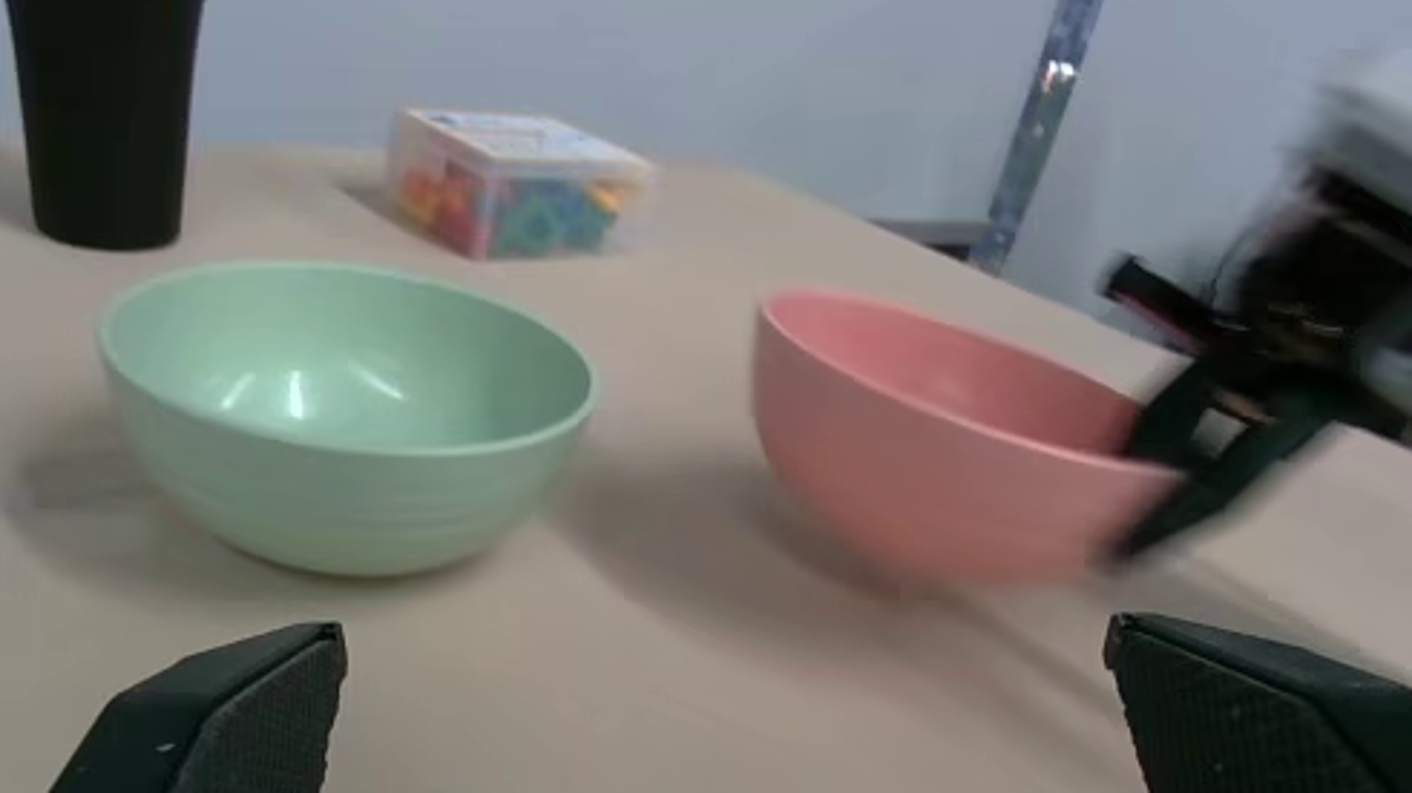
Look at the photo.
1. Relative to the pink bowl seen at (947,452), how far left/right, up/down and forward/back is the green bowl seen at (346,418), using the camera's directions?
left: 0.170 m / up: 0.017 m / forward: 0.069 m
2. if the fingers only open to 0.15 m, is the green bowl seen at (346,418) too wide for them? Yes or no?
no
